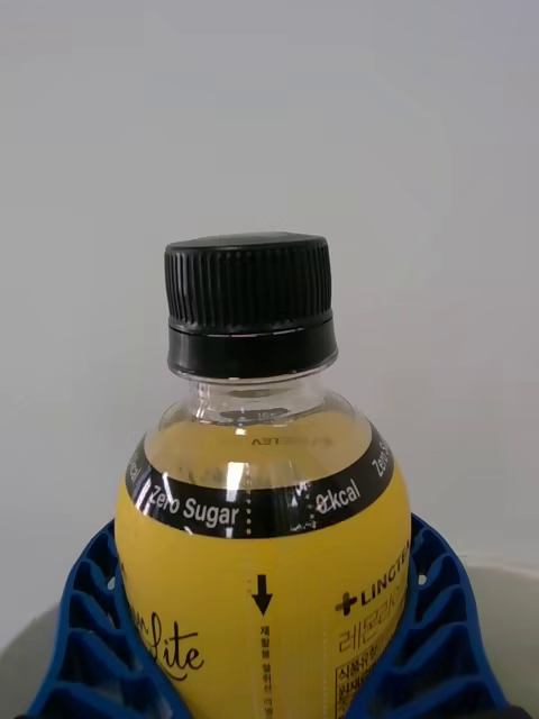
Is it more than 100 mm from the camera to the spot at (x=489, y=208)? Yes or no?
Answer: Yes
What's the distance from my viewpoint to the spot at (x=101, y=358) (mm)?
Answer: ~371 mm
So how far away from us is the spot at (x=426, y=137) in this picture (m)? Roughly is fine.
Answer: ~0.25 m
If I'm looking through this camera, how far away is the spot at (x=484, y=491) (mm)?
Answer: ~299 mm
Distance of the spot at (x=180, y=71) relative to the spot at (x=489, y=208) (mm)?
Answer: ~214 mm
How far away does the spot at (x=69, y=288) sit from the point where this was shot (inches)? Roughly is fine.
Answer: ~14 in
